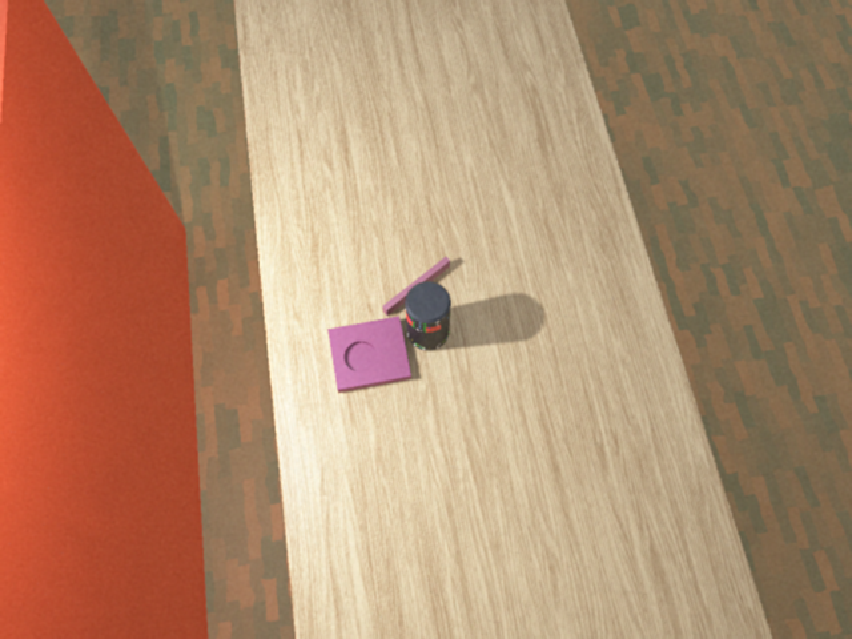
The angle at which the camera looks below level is 68°.
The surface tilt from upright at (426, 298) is 90°.
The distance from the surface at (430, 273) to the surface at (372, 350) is 0.155 metres.
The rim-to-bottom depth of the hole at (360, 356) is 0.008 metres.
